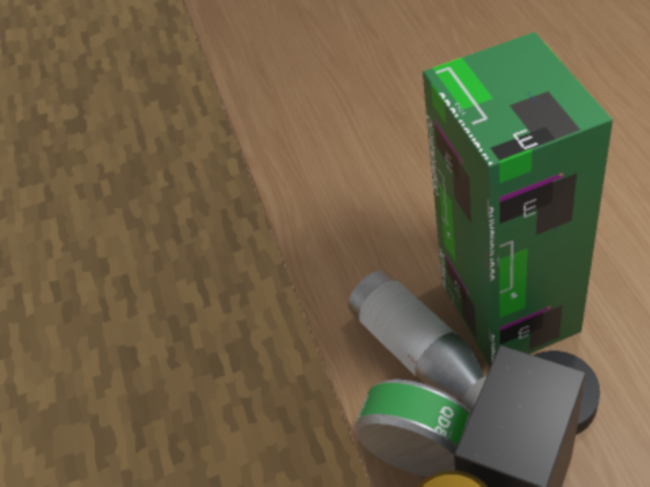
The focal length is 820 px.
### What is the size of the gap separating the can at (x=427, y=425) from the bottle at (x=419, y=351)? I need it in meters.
0.014 meters

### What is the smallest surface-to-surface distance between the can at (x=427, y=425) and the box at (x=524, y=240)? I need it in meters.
0.067 meters

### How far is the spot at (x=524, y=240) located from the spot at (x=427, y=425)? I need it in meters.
0.139 meters

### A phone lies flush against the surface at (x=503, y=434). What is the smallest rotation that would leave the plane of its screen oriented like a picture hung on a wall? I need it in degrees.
90°

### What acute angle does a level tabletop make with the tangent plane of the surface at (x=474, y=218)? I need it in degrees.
90°

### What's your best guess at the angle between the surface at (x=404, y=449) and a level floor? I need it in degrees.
90°

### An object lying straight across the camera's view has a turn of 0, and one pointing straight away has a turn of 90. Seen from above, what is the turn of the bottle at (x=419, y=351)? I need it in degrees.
53°

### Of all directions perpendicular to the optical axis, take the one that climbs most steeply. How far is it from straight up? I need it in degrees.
50°

